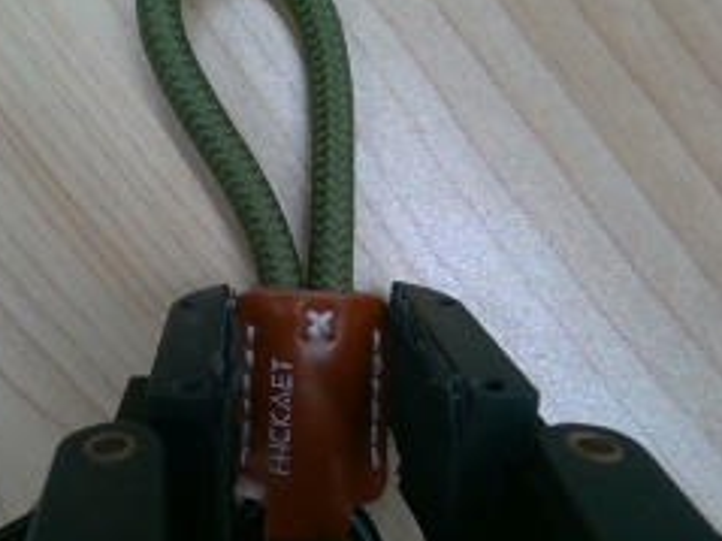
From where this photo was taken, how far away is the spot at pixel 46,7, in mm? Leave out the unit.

110

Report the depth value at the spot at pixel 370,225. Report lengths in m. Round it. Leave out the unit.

0.11

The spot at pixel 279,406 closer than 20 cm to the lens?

yes

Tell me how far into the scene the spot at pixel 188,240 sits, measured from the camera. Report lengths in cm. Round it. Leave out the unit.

11

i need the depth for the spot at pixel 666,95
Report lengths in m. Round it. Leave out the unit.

0.12

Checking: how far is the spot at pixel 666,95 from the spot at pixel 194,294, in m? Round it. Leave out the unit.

0.09

